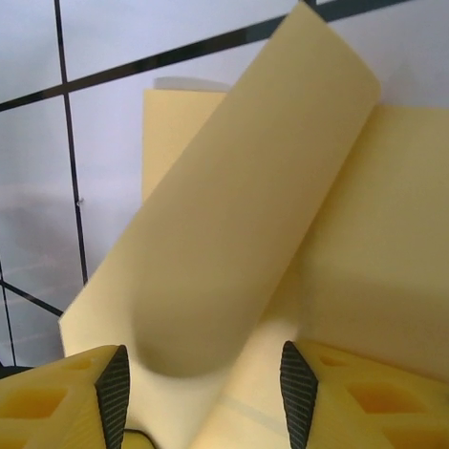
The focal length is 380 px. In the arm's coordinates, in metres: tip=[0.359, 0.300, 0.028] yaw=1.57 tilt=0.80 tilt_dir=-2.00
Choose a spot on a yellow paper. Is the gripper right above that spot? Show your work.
Yellow paper: at (181, 290)
Spot straight below the gripper: (207, 361)
Error right in the image ≈ -0.003 m
Error up in the image ≈ 0.020 m
Image right, in the arm's axes = (cos(yaw), sin(yaw)) = (cos(1.57), sin(1.57)) = (0.001, 1.000)
Image up, in the arm's axes = (-sin(yaw), cos(yaw)) = (-1.000, 0.001)
Move = error right × image right + error up × image up = -0.003 × (0.001, 1.000) + 0.020 × (-1.000, 0.001) = (-0.020, -0.003) m
Goal = tip + move = (0.359, 0.300) + (-0.020, -0.003) = (0.339, 0.297) m
Distance to move = √((-0.020)² + (-0.003)²) = 0.02022 m
Lined up (within 0.02 m)? 0.02022 ≥ 0.02, so no
